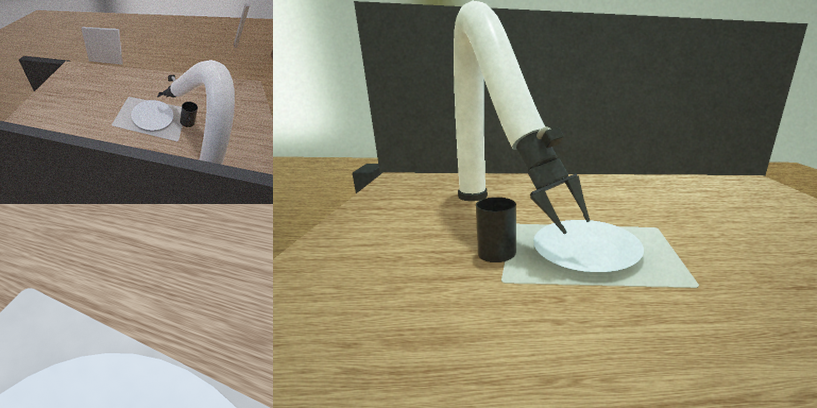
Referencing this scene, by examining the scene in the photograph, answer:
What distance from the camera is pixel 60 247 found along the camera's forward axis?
39.1cm

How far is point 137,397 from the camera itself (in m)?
0.252

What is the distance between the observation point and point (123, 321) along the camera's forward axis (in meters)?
0.311

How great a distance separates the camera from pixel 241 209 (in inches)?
13.88

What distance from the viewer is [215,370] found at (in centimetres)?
26.3

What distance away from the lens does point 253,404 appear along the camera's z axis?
0.240m

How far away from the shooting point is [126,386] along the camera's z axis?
257mm

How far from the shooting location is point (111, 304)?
325 mm
